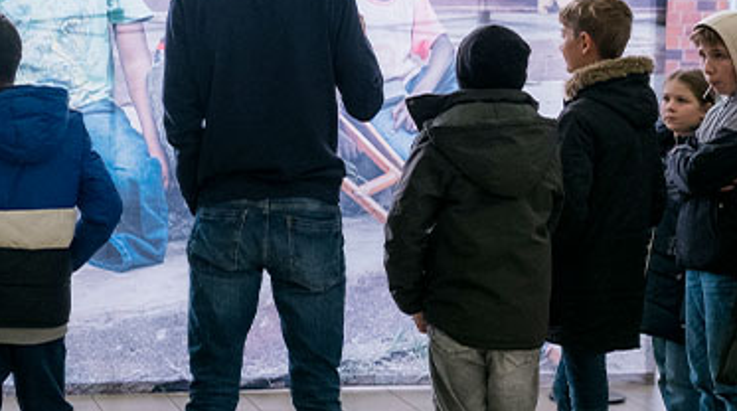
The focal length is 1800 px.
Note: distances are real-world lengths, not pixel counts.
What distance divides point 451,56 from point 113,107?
4.66 ft

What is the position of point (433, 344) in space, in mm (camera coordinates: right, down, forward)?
(159, 341, 4414)

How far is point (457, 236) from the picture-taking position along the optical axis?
429 cm

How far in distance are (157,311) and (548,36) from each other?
1.98 metres

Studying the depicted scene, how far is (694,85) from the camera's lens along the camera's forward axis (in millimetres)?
5367

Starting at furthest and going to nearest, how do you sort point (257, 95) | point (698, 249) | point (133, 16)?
1. point (133, 16)
2. point (698, 249)
3. point (257, 95)

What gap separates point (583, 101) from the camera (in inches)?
184

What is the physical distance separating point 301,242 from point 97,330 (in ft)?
10.6

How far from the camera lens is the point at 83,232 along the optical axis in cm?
433

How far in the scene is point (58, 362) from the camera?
14.2 feet

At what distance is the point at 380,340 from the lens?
7482mm

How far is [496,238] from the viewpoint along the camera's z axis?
4282mm

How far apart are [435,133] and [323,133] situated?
281 mm

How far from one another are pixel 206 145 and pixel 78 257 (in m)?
0.44

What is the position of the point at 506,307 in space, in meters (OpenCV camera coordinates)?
(0.33, 0.24, 4.30)

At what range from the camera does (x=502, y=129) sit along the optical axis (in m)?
4.29

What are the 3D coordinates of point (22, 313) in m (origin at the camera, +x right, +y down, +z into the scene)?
(-0.81, 0.25, 4.18)

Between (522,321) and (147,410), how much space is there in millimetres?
2926

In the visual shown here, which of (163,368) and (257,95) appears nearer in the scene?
(257,95)

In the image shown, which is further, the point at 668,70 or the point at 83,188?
the point at 668,70

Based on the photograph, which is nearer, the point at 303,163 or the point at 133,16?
the point at 303,163

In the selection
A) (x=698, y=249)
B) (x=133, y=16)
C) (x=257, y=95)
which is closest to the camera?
(x=257, y=95)

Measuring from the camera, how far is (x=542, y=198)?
4368 mm
